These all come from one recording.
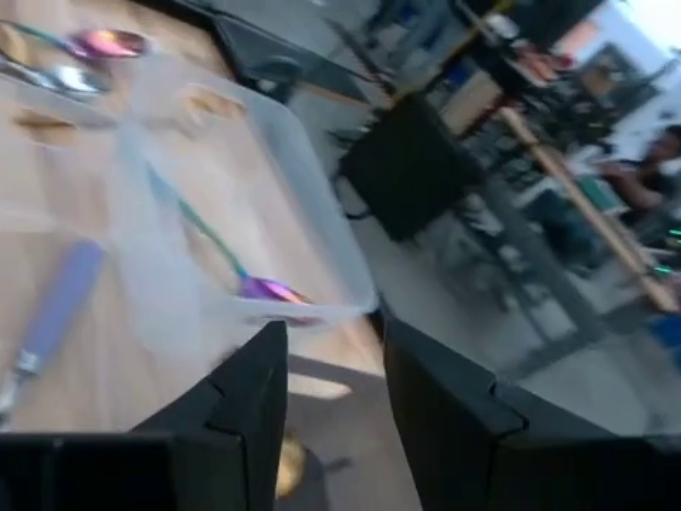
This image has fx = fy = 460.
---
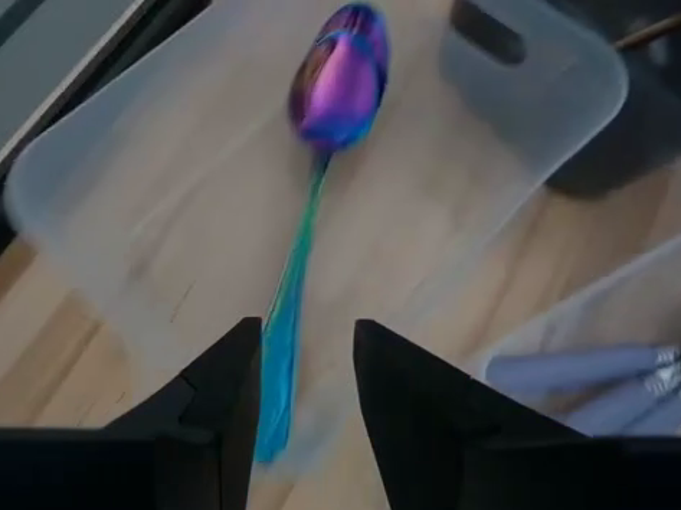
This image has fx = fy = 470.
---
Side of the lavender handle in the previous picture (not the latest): left.
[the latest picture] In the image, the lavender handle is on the right.
